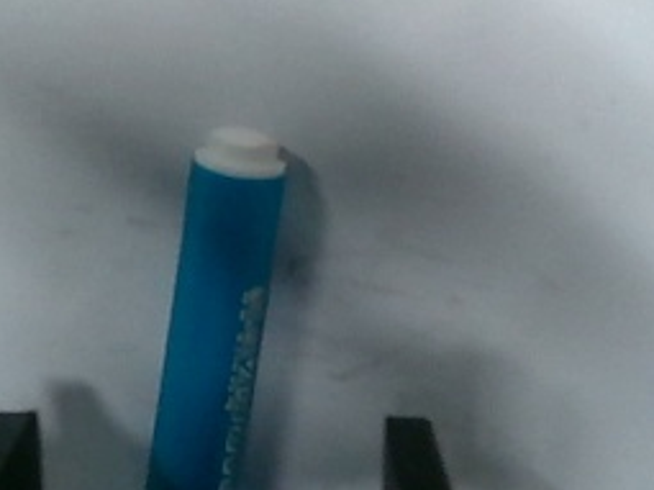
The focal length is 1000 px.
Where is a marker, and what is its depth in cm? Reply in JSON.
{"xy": [219, 363], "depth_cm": 16.2}
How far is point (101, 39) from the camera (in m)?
0.170
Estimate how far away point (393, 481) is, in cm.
14.0
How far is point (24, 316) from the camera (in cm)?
17.8
